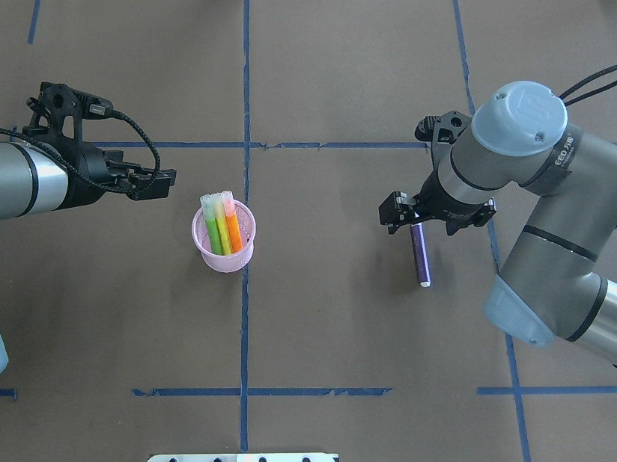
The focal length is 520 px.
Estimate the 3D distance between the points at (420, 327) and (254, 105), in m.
0.460
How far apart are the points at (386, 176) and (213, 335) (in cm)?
38.8
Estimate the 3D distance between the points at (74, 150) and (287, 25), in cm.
58.1
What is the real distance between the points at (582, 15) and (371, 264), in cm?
65.8
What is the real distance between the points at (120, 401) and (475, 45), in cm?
86.7
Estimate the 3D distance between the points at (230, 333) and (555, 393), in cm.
48.2
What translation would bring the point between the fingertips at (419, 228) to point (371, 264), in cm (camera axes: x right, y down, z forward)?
-6.9, 5.7, 2.2
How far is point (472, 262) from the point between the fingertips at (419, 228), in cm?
10.8
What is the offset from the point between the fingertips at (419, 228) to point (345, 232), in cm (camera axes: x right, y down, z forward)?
-10.6, 0.8, 4.4
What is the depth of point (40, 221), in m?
0.847
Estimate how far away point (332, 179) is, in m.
0.880
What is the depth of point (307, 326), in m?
0.791
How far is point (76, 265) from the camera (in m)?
0.822
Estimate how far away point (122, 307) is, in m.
0.797
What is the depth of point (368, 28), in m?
0.985
